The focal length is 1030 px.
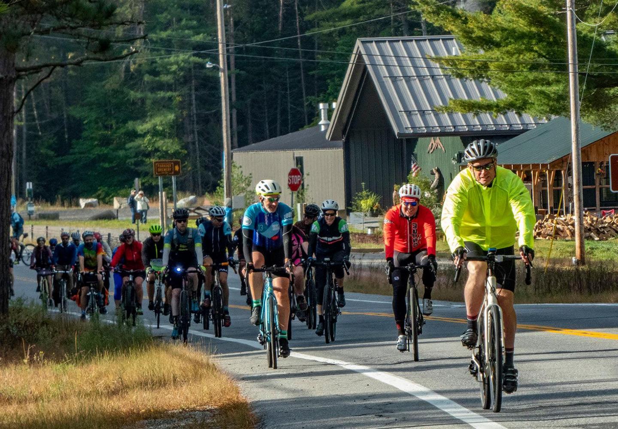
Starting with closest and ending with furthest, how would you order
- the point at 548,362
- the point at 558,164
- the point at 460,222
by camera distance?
the point at 460,222
the point at 548,362
the point at 558,164

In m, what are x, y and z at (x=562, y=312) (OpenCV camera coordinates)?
(3.99, 1.54, 16.16)

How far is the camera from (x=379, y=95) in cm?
4241

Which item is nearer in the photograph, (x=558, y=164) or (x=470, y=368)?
(x=470, y=368)

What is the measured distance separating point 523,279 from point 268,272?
12.4m

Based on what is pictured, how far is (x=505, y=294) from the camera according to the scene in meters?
8.22

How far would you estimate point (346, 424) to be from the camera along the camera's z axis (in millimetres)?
8133

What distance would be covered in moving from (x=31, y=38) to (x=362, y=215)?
89.7ft

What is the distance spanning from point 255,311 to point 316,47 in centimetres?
6892

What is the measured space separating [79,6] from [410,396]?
27.9 ft

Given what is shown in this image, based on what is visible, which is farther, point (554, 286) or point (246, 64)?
point (246, 64)

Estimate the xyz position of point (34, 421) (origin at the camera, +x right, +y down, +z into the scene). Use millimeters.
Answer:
(-2387, 1802, 8914)

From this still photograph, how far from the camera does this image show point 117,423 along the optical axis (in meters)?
8.80

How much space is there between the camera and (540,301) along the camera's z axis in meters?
19.2

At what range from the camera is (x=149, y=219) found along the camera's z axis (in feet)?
180

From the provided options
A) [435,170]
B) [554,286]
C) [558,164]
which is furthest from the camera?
[435,170]

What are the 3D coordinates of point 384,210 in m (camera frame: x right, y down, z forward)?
(3.36, -0.16, 45.56)

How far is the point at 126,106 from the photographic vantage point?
77688mm

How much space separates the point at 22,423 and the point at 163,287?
40.1ft

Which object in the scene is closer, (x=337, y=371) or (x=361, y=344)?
(x=337, y=371)

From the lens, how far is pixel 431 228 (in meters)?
11.3

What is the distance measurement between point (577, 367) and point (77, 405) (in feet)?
16.1

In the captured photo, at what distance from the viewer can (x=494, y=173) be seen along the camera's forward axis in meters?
8.47
